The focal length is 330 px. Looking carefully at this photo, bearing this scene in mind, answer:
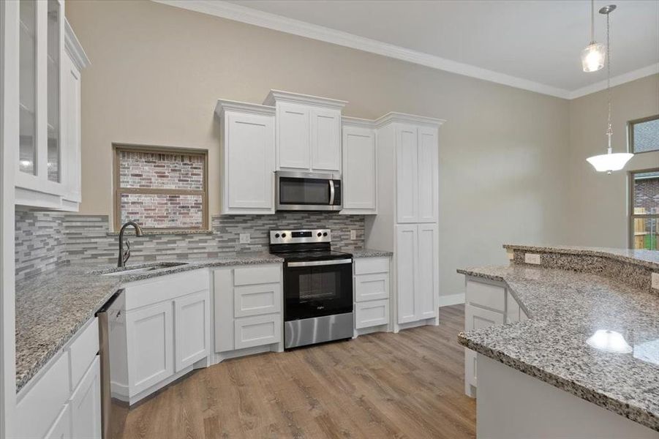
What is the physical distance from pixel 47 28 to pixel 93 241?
1925 mm

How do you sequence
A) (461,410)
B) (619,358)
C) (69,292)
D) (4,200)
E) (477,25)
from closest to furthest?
(4,200) < (619,358) < (69,292) < (461,410) < (477,25)

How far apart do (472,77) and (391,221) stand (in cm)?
290

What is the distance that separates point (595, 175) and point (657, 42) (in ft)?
6.59

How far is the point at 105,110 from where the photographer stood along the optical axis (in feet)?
9.73

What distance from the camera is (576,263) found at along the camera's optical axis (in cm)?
224

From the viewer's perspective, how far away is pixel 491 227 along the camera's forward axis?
5.05 m

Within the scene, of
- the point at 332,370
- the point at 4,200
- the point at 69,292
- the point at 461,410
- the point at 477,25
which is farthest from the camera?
the point at 477,25

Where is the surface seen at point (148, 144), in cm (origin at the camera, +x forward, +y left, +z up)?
(309, 168, 69)

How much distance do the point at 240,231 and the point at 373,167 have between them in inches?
64.5

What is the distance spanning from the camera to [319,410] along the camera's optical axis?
2.12 meters

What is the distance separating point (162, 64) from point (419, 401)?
3.60m

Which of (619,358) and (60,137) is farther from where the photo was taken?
(60,137)

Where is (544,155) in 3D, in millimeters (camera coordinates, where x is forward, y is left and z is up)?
(5641, -3641, 1084)

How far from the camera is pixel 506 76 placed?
5211 millimetres

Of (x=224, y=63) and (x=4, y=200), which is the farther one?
(x=224, y=63)

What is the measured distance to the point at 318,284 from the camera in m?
3.19

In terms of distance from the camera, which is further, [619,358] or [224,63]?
[224,63]

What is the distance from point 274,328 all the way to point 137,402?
3.73 feet

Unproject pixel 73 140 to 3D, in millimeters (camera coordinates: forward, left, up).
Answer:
(2061, 1583, 486)

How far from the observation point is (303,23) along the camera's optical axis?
3.74 metres

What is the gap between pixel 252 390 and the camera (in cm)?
238

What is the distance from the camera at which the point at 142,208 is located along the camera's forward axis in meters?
3.11
